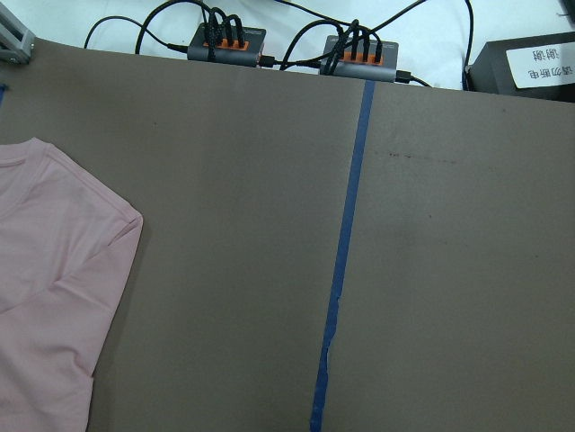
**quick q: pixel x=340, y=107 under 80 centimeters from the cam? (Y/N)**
Y

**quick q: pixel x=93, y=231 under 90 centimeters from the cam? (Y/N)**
Y

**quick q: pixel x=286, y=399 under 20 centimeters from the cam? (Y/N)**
N

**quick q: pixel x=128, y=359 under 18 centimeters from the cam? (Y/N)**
N

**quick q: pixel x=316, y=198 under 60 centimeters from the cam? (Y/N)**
Y

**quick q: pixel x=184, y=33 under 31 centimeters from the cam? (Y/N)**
N

